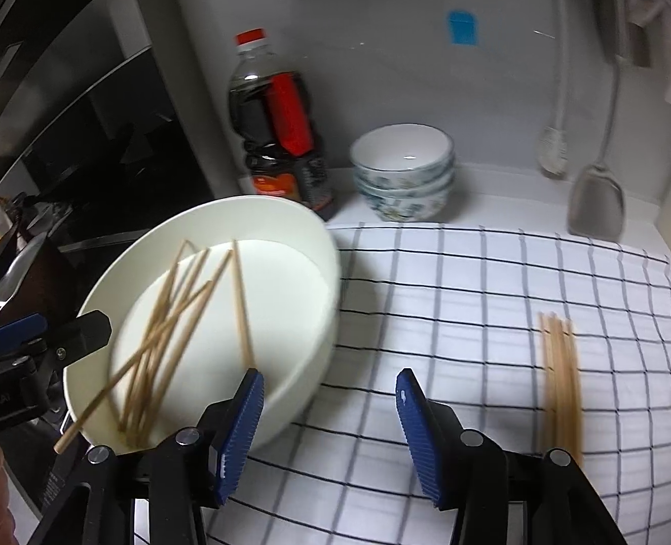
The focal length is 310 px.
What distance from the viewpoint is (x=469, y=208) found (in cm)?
38.7

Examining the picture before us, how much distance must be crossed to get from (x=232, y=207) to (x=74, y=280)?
25.4 cm

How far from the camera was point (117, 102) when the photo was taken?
310 millimetres

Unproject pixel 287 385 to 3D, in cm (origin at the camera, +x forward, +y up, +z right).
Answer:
(16.8, -6.4, -2.8)

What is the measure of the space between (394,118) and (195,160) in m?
0.271

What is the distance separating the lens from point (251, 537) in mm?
161

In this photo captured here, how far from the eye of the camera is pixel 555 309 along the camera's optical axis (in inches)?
10.05

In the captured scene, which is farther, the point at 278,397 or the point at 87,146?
the point at 87,146

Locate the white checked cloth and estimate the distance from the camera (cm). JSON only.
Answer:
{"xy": [480, 315], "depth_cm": 26.9}

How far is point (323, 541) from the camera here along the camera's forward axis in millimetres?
156

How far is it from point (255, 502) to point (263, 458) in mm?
37

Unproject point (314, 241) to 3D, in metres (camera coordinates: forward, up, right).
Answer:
(0.292, 0.029, -0.020)

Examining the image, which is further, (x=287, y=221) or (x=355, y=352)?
(x=287, y=221)

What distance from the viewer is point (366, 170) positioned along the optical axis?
31.5 centimetres

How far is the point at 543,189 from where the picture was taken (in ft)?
1.202

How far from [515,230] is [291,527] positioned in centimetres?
35.8

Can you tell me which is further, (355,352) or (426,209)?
(426,209)

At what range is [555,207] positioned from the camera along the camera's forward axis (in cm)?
36.7

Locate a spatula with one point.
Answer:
(599,203)
